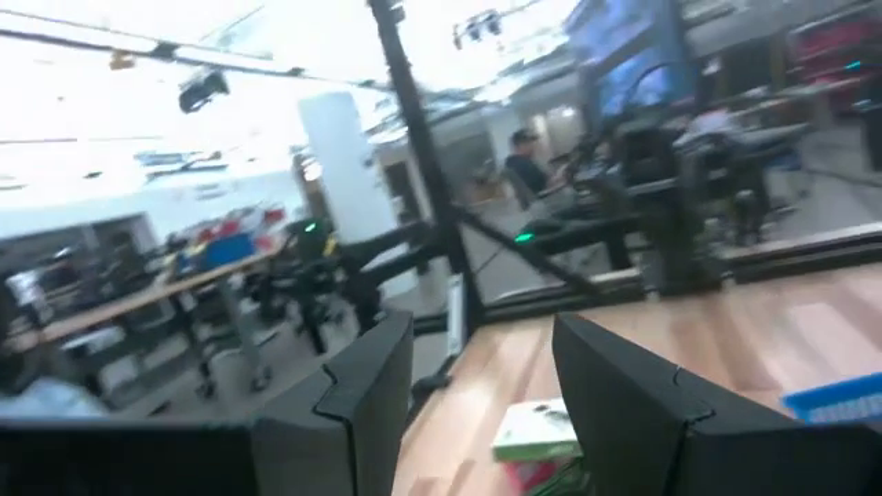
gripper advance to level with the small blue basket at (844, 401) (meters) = 0.165
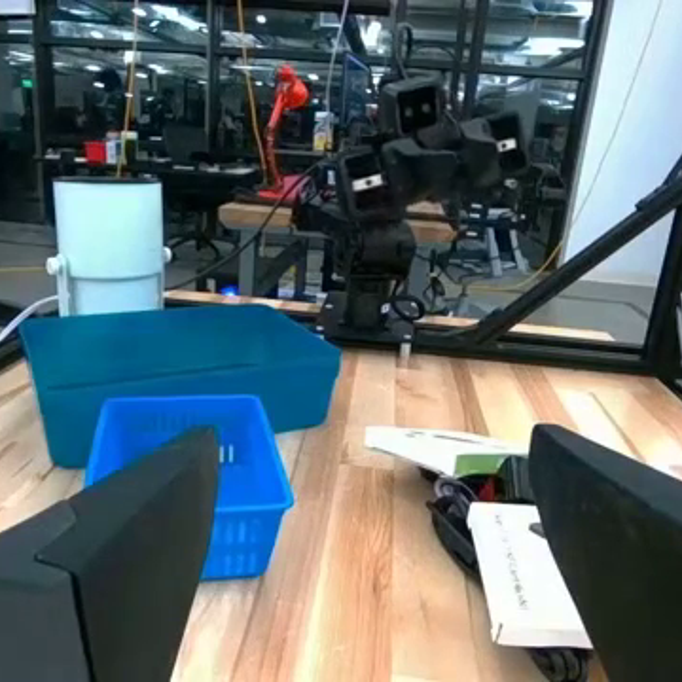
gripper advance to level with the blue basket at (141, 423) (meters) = 0.308
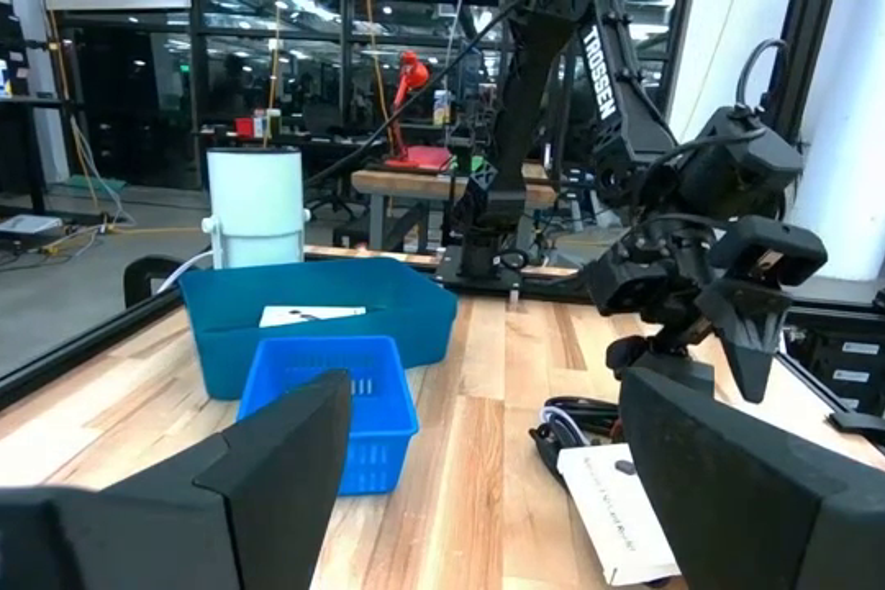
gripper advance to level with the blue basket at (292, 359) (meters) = 0.312
